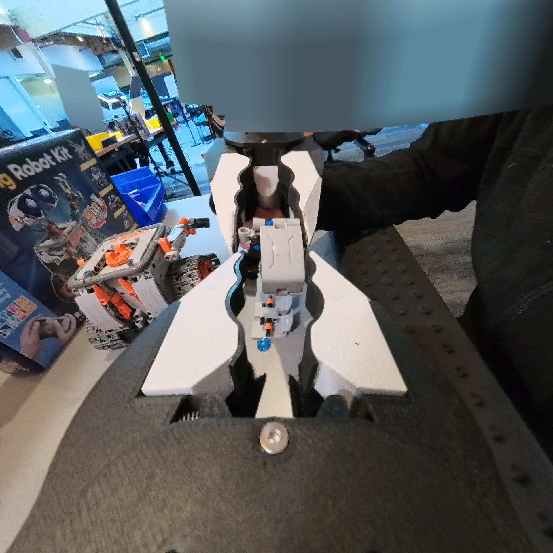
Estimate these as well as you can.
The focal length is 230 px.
The surface at x=39, y=443 is how far from the camera?
a) 0.238 metres b) 0.123 metres c) 0.901 metres d) 0.463 metres
Answer:
a
What's the distance between the surface at x=39, y=443 and the surface at x=416, y=357?
a) 0.362 metres b) 0.755 metres
Answer:
a
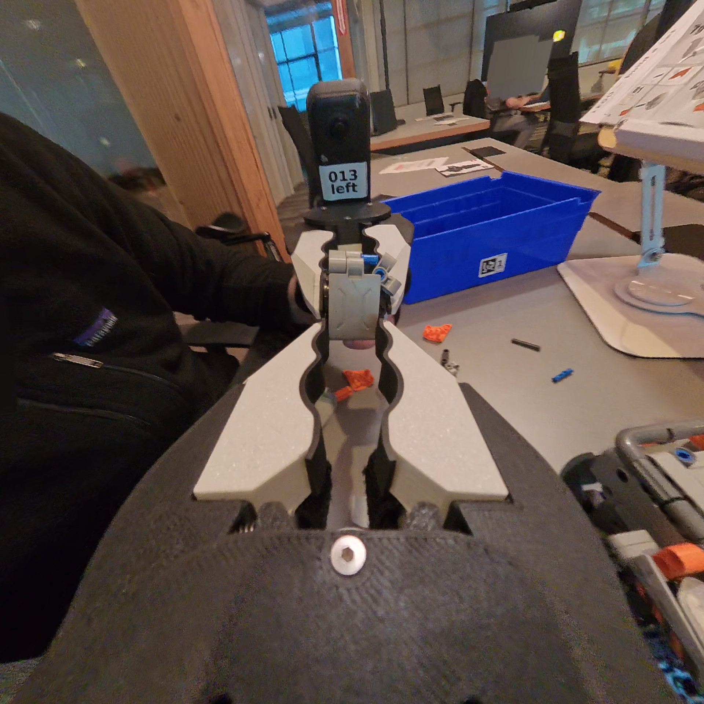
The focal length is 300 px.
The surface at x=464, y=184 is how far from the camera?
a) 0.549 metres b) 0.276 metres c) 1.094 metres
Answer:
a
What's the distance between the surface at x=464, y=184 and the surface at x=61, y=362?
a) 0.628 metres b) 0.318 metres
Answer:
a
